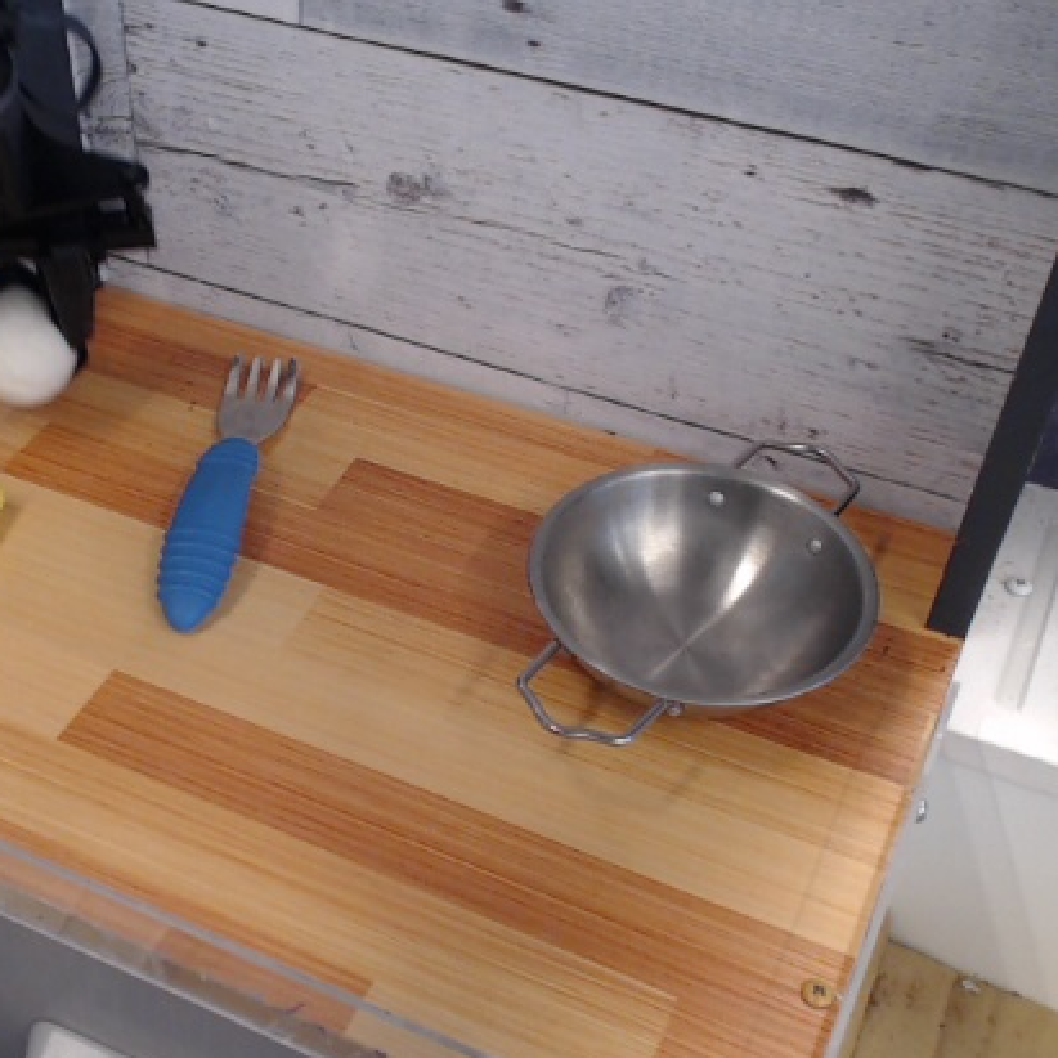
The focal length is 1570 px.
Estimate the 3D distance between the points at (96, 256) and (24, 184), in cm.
3.5
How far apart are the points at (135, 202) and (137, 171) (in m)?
0.010
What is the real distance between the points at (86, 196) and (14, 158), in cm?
2.5
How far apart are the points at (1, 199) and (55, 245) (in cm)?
2.7
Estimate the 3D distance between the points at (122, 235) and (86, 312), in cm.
3.2
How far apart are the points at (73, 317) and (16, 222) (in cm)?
3.6
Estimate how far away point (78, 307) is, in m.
0.516
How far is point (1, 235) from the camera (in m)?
0.497
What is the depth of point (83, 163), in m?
0.487
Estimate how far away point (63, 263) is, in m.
0.496
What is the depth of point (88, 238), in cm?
49.2
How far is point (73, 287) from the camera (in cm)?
50.6
